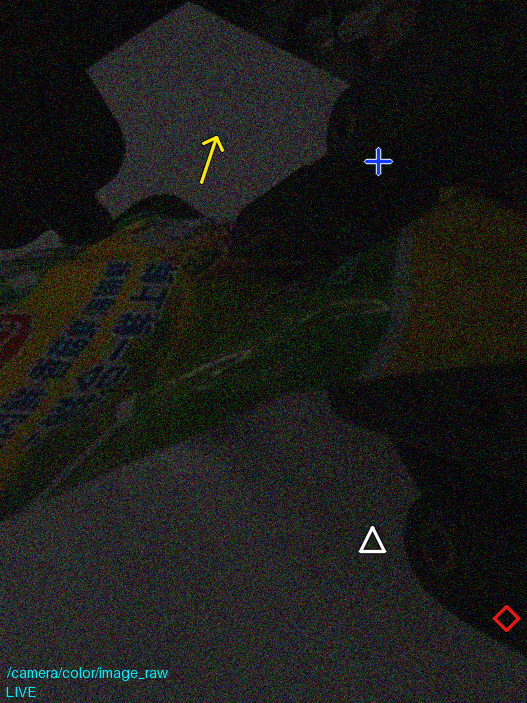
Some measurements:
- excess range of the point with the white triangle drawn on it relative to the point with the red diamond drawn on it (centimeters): 15.1
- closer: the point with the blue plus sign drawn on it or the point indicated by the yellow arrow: point with the blue plus sign drawn on it
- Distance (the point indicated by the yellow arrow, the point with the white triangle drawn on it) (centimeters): 27.8
